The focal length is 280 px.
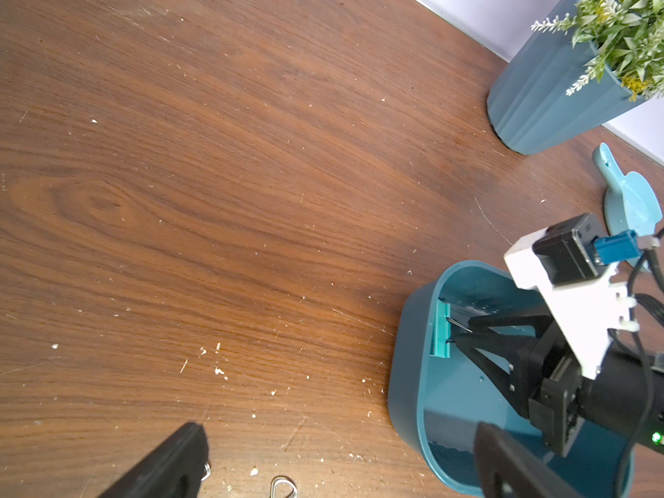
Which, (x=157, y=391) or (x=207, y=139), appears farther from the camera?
(x=207, y=139)

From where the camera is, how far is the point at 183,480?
0.248 feet

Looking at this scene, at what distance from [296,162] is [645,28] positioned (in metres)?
0.324

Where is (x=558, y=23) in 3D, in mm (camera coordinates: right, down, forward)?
(212, -197, 272)

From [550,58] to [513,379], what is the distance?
0.316 metres

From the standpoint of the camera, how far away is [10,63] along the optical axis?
218mm

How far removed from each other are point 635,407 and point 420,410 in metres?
0.127

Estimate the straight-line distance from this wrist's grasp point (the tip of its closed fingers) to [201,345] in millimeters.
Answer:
158

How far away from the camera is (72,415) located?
0.178 m

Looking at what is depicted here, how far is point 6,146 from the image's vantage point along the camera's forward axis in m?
0.204

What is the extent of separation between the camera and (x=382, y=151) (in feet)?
1.041

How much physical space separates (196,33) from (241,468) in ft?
1.160

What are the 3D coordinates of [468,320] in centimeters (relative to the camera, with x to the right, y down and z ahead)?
(14.7, 7.3, 29.5)

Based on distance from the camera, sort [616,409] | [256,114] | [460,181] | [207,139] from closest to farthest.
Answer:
1. [616,409]
2. [207,139]
3. [256,114]
4. [460,181]

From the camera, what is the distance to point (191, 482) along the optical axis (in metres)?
0.079

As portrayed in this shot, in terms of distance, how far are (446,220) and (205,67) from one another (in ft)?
0.936

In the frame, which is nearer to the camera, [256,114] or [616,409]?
[616,409]

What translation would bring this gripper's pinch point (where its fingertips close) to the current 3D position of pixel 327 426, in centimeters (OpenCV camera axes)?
(-0.5, 8.4, 13.5)

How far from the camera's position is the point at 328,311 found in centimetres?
25.1

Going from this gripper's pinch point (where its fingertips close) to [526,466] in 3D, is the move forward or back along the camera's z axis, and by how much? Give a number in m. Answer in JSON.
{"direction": "back", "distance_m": 0.025}

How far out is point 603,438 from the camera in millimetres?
263

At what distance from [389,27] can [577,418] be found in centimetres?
43.1

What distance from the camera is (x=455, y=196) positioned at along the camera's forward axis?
1.114 ft

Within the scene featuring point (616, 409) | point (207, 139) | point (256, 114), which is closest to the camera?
point (616, 409)

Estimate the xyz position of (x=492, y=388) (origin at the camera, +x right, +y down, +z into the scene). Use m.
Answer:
(0.171, 0.139, 0.287)

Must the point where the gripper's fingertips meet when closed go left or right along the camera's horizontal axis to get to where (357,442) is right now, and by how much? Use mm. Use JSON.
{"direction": "right", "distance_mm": 21}

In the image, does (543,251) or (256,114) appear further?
(256,114)
